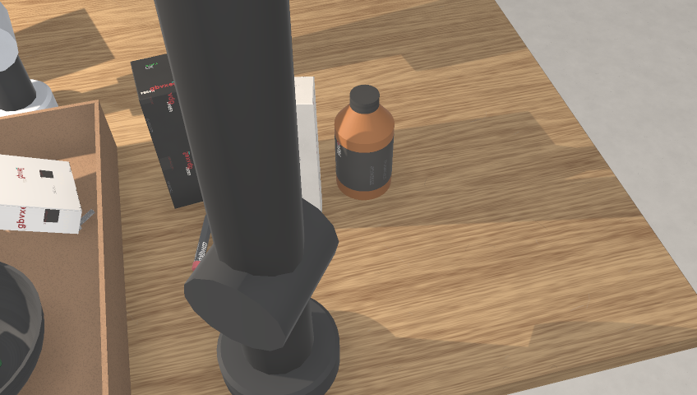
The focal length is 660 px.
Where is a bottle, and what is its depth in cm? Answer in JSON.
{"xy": [364, 145], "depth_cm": 67.6}
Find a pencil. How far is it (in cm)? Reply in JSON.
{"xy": [202, 243], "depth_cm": 69.3}
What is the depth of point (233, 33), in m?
0.30
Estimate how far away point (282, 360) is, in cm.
55.1
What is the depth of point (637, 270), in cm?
67.8
